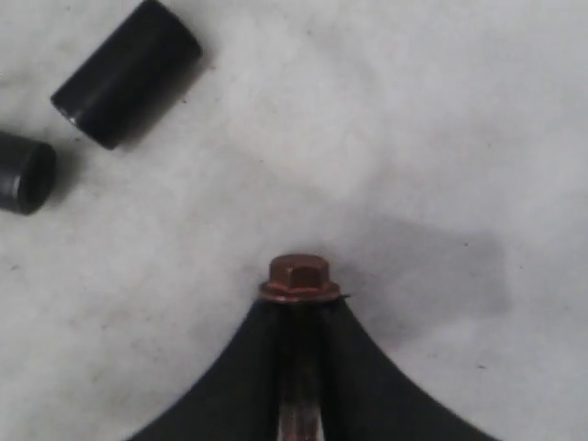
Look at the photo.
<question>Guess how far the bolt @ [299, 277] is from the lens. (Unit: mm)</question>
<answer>109</answer>
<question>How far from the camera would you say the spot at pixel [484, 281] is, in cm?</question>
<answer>13.6</answer>
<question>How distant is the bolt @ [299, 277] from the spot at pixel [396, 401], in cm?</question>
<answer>4.3</answer>
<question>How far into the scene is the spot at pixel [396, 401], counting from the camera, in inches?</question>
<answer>2.8</answer>
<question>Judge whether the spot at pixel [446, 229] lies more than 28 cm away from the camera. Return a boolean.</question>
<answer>False</answer>
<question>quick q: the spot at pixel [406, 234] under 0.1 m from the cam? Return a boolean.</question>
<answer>False</answer>
